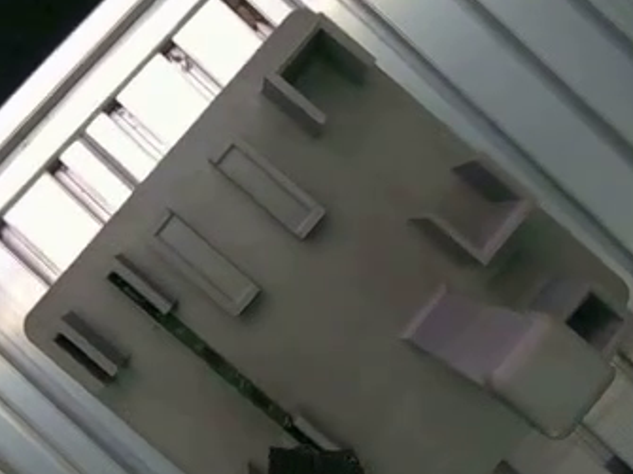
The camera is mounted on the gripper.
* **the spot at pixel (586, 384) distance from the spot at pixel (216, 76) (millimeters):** 221
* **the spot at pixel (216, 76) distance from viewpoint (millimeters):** 361
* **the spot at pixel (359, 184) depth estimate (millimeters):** 362
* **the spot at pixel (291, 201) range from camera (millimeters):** 350
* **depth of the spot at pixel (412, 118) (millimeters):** 364
